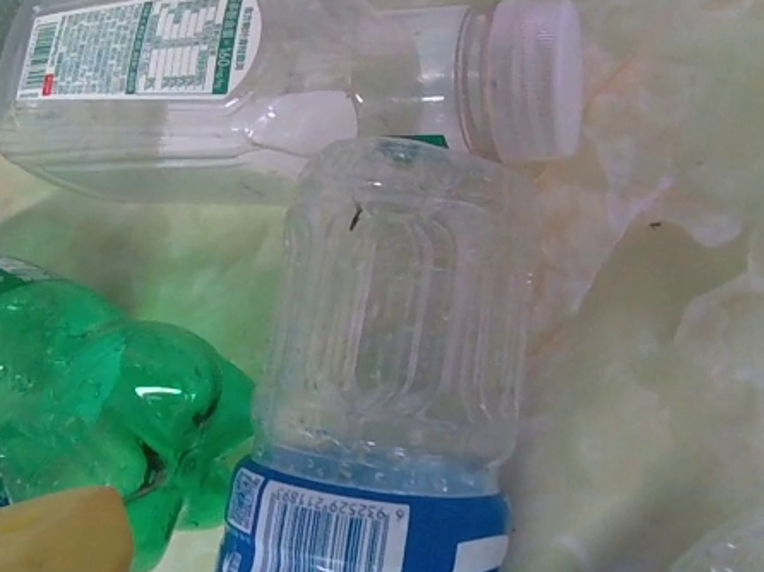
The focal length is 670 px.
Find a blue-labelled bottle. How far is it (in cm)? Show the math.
Position in the image: (393, 355)
Edge pixels: (257, 394), (515, 427)
Size in pixels = √((515 − 257)² + (427 − 394)²) = 260 px
Real size ≈ 5.6 cm
Depth = focal length × real size / size in pixels = 670 × 5.6 / 260 = 14.4 cm
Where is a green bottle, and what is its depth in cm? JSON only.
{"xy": [48, 387], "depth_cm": 16.0}
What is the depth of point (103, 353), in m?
0.165
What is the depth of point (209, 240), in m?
0.225
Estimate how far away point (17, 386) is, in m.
0.162
